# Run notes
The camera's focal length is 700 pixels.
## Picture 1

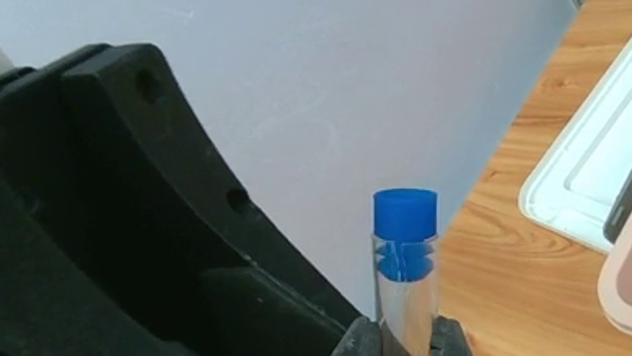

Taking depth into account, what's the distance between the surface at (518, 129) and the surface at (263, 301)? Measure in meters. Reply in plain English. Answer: The surface at (518, 129) and the surface at (263, 301) sit about 0.624 meters from each other.
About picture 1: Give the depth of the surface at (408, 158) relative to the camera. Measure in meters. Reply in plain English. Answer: The distance from the camera to the surface at (408, 158) is 0.749 meters.
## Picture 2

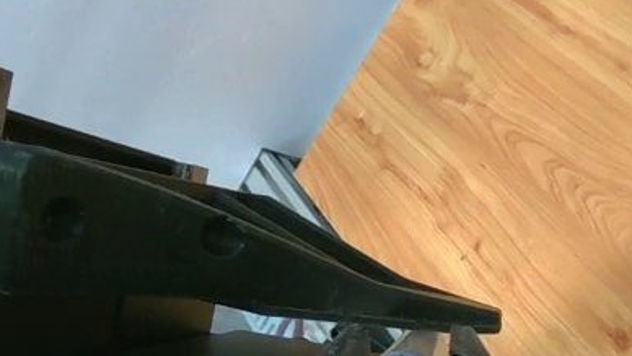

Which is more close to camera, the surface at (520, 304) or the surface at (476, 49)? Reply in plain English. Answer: Comparing the surface at (520, 304) and the surface at (476, 49), the smaller distance from the camera belongs to the surface at (520, 304).
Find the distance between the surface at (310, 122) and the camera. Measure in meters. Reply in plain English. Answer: The camera is separated from the surface at (310, 122) by 0.728 meters.
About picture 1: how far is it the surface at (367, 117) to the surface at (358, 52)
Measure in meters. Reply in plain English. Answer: The surface at (367, 117) and the surface at (358, 52) sit about 0.064 meters from each other.
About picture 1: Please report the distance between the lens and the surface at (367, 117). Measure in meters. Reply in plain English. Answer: The range from the camera to the surface at (367, 117) is 0.717 meters.
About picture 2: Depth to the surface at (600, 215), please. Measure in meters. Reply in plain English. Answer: Seen from the camera, the surface at (600, 215) lies at a depth of 0.438 meters.
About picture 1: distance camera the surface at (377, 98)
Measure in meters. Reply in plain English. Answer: The surface at (377, 98) has a depth from the camera of 0.720 meters.
